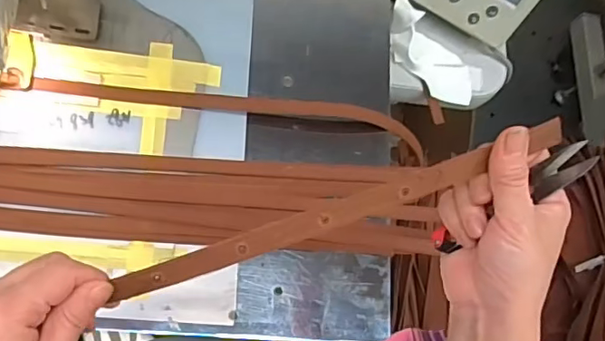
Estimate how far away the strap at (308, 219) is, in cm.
30.6
